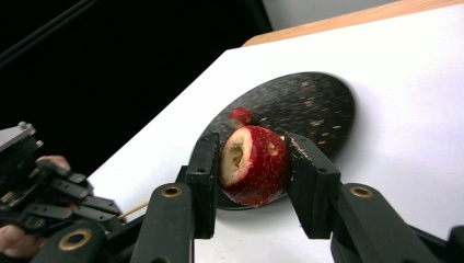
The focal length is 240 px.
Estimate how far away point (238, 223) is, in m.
0.23
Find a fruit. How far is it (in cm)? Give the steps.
Pixel: (255, 158)
Edges: (247, 205), (261, 126)
Size in pixels = sqrt((261 - 247)**2 + (205 - 126)**2) = 80 px
True size ~ 3.0 cm
Distance = focal length * true size / size in pixels = 240 * 3.0 / 80 = 9.0 cm
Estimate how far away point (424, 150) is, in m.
0.18
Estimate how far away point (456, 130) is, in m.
0.18
